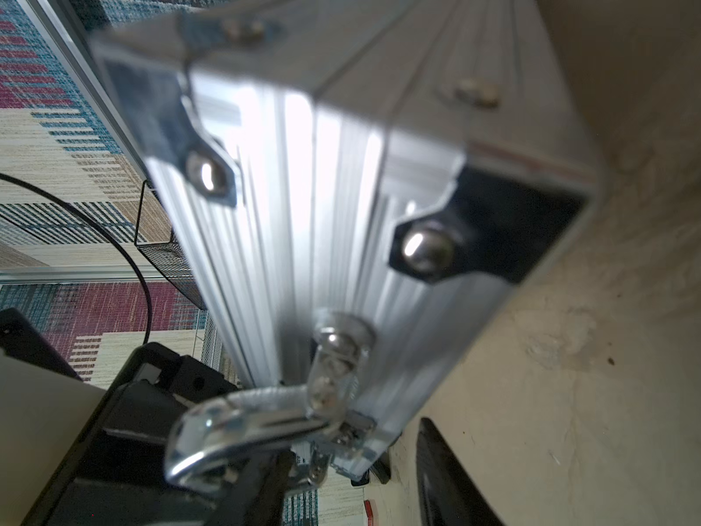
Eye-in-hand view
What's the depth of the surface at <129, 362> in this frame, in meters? ~0.156 m.
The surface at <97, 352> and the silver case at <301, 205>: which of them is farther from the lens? The surface at <97, 352>.
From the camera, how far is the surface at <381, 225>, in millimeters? ~47 mm.
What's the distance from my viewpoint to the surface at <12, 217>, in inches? ~23.4 in.
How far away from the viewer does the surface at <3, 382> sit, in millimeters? ~108 mm.
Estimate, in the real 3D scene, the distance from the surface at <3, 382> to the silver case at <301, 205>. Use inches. ~5.6 in.
